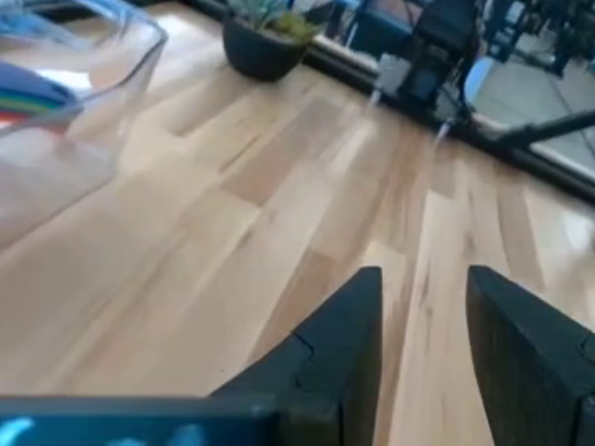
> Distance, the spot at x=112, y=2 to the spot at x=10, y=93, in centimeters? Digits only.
10.2
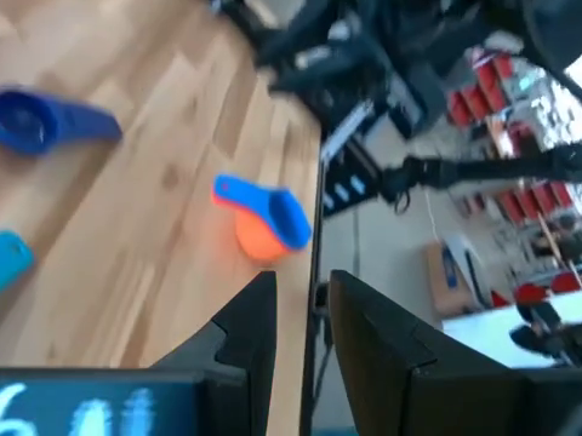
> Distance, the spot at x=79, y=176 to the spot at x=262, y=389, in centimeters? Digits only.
33.3
